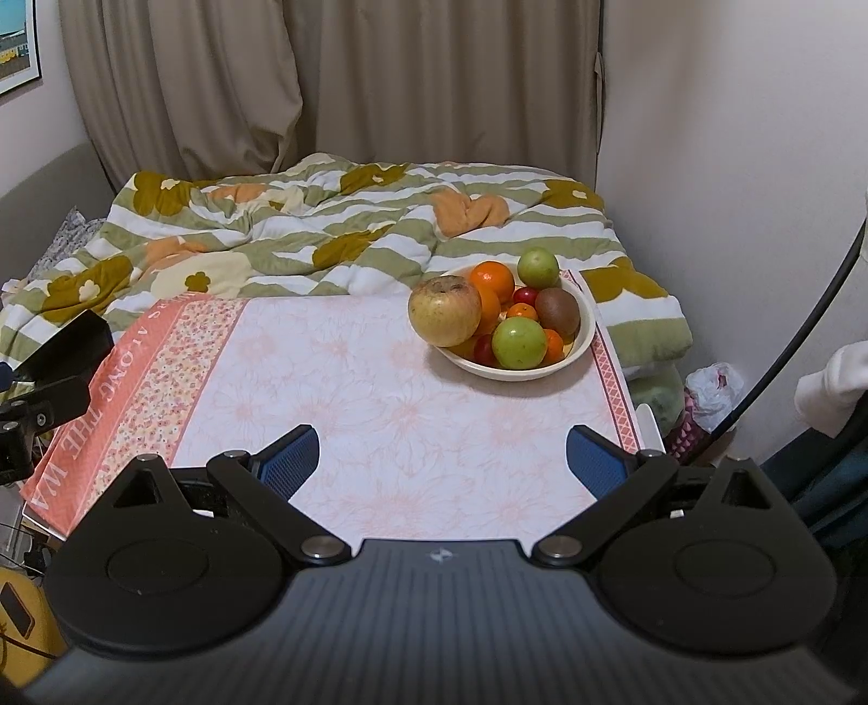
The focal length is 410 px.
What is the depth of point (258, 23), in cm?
97.2
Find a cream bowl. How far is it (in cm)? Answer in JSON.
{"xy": [584, 347], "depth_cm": 40.1}
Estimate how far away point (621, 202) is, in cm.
120.3
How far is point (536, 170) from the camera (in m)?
1.358
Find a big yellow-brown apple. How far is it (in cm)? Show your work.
Location: (445, 311)
Endpoints: (411, 323), (480, 300)
Size in pixels = sqrt((480 - 411)**2 + (323 - 300)**2) = 73 px
Actual size ~ 7.0 cm
Depth = focal length * actual size / size in pixels = 410 * 7.0 / 73 = 39.3 cm
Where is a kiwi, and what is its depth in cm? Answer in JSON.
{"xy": [559, 311], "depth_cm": 43.9}
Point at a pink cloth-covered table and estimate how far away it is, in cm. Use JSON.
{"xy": [353, 380], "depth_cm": 42.2}
